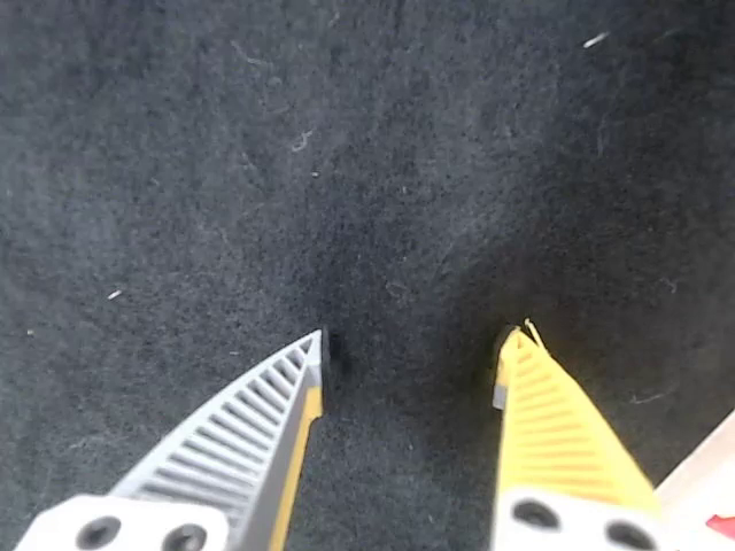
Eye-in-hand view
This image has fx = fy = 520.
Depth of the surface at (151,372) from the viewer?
14.2 cm, roughly.
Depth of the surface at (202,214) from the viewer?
12.7 cm, roughly.
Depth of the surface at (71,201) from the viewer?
12.7 cm, roughly.
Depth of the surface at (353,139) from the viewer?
12.0 cm, roughly.
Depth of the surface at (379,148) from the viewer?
12.1 cm, roughly.
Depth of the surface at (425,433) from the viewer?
14.5 cm, roughly.
